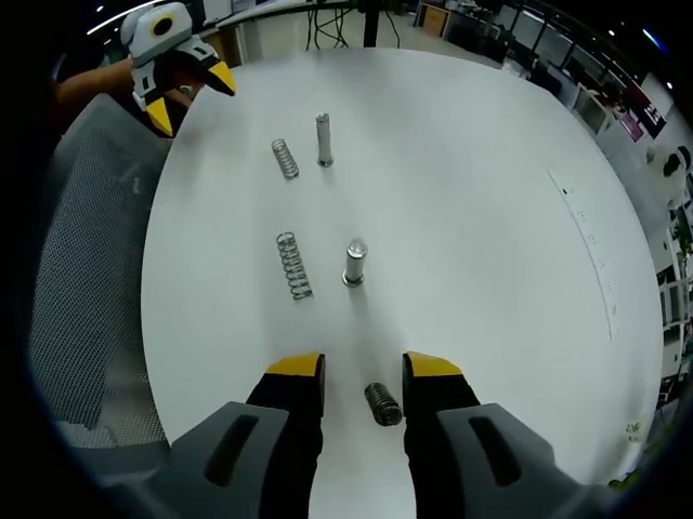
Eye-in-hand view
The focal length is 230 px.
Relative to the spot at pixel x=298, y=375, the spot at pixel x=534, y=200 is further back by 14.4 cm.
The camera's distance to the spot at pixel x=425, y=68 comes out to 35.4 cm.
The z-distance from the camera to the spot at pixel x=287, y=97 is 27.7 cm.
